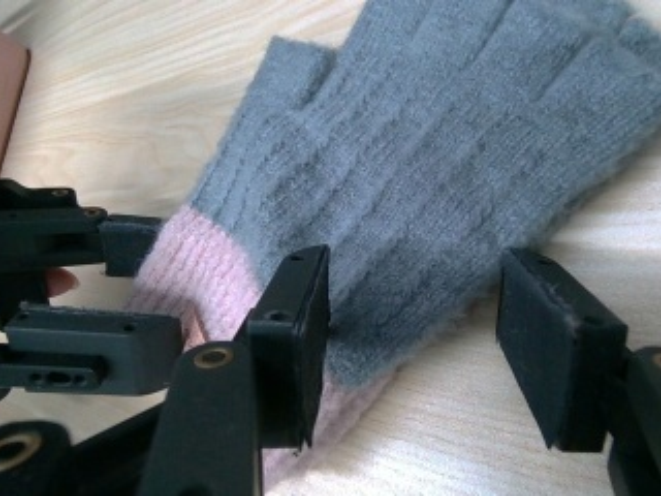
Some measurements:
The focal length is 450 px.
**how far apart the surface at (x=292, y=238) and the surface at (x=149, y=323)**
about 4.0 cm

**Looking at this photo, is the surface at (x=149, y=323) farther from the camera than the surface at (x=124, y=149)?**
no

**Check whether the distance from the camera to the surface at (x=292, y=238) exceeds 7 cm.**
yes

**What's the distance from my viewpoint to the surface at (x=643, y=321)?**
about 9.2 cm

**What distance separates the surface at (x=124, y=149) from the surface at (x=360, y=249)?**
about 18.9 cm

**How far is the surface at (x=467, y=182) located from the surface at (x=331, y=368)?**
about 5.7 cm

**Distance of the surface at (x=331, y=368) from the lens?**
about 10.7 cm

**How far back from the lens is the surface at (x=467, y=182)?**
about 11.0 cm

